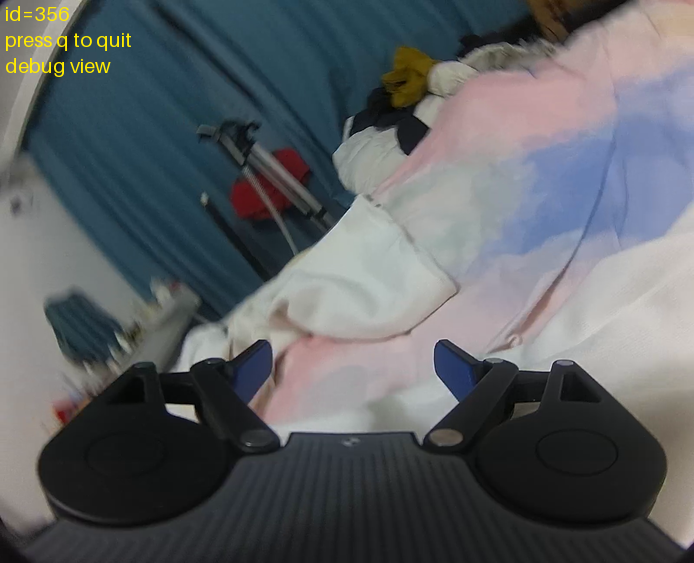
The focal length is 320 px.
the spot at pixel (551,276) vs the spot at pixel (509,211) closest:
the spot at pixel (551,276)
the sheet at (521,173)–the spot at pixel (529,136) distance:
2.4 in
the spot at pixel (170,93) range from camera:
49.7 in
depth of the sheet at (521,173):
9.9 in
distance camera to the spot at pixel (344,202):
58.3 in
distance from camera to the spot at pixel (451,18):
44.1 in
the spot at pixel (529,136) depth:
10.6 in
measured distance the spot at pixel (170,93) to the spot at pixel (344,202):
42.6 in
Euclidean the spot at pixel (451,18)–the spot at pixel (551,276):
62.5 in
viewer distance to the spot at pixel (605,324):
4.7 in
